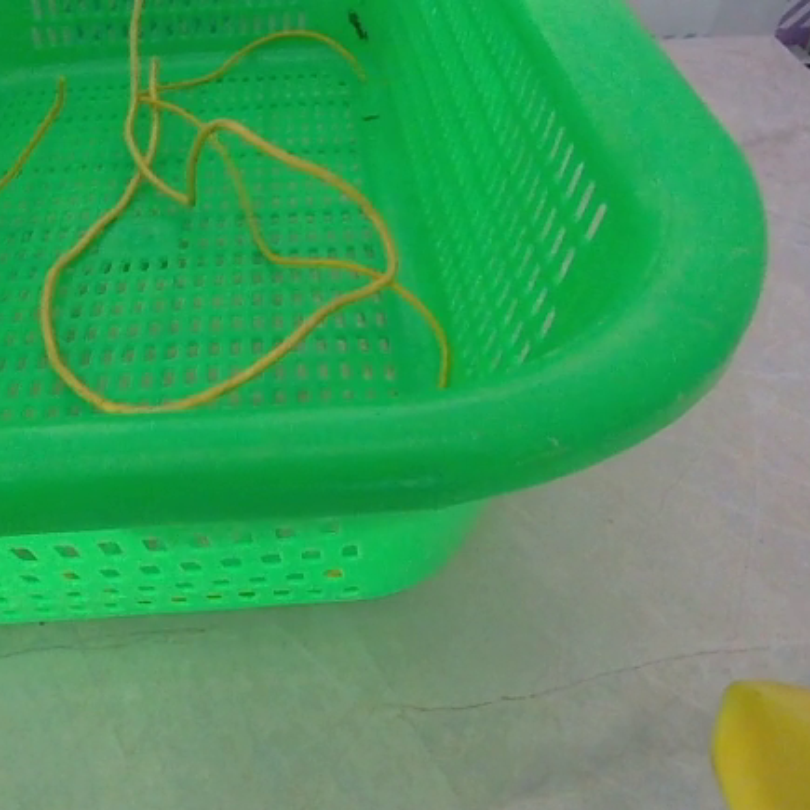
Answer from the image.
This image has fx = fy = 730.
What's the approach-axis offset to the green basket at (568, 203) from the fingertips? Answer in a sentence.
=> To be level with the green basket at (568, 203), the gripper must still advance 0.09 m.
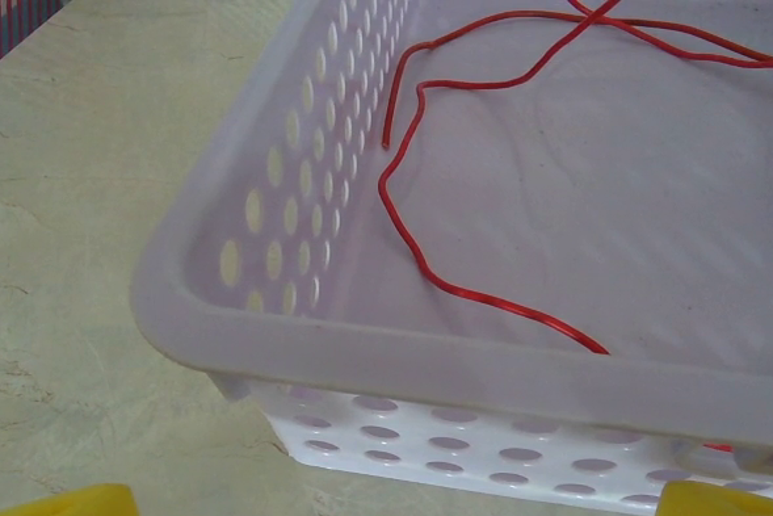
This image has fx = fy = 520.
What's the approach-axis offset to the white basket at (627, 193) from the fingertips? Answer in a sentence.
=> To be level with the white basket at (627, 193), the gripper must still advance 0.14 m.
